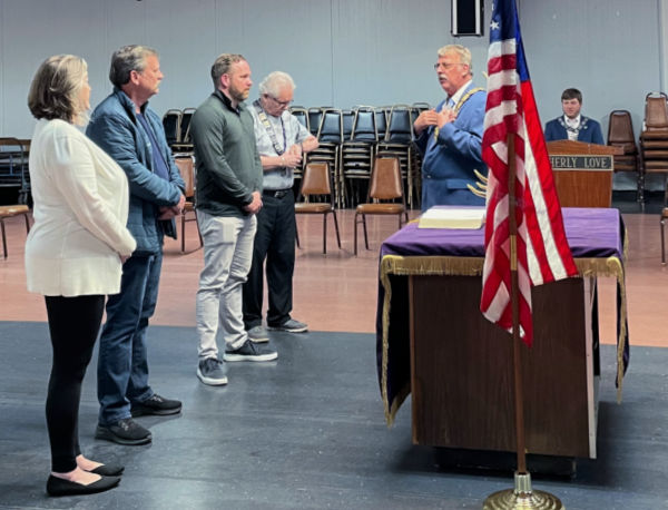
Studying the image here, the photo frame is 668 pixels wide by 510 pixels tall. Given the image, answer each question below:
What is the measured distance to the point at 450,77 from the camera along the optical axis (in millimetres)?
4707

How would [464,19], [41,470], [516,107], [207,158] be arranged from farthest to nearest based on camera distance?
[464,19] > [207,158] > [41,470] > [516,107]

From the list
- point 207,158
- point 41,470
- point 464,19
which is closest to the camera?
point 41,470

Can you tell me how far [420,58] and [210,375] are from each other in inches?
396

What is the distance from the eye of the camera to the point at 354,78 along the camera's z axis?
1423 cm

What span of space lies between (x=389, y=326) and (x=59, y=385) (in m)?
1.18

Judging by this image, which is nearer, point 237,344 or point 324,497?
point 324,497

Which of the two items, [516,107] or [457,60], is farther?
[457,60]

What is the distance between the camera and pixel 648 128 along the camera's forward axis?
1240 cm

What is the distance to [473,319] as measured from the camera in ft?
11.0

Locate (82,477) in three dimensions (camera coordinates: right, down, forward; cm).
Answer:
(-85, 75, 330)

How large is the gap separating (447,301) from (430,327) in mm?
111

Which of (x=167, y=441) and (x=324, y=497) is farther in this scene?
(x=167, y=441)

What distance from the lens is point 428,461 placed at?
3.51 metres

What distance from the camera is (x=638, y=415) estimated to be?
3.97 meters

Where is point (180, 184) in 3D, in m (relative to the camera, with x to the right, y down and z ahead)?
(-0.66, -0.30, 4.22)

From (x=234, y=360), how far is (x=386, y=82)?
31.7ft

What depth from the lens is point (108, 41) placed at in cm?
1516

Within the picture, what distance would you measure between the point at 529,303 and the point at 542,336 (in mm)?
328

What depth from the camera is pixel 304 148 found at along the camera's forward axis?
5824 mm

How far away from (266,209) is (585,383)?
104 inches

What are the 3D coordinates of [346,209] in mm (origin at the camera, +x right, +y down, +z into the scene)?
(167, -588, 12758)

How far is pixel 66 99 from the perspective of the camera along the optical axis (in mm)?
3125
